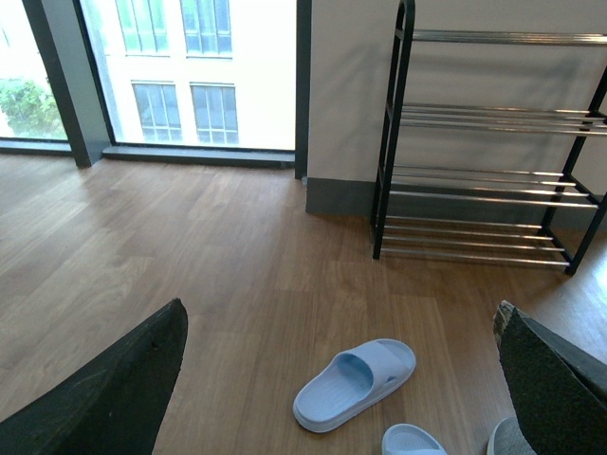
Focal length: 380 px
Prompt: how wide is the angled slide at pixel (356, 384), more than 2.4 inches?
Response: yes

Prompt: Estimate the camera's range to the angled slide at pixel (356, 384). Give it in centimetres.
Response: Somewhere near 63.4 centimetres.

